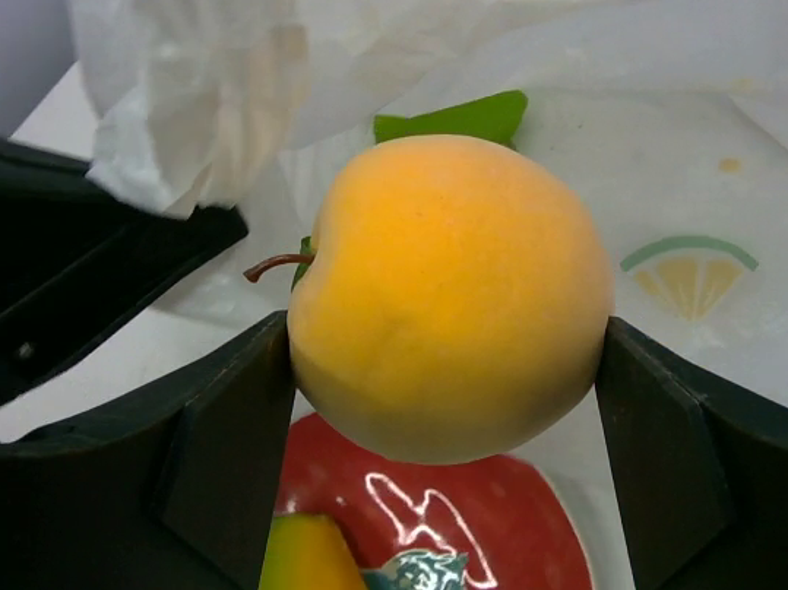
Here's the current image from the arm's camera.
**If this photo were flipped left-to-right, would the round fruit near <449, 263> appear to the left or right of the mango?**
left

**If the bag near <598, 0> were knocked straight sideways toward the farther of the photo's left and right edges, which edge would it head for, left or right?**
left

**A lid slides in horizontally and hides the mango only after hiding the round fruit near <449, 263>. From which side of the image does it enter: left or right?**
right

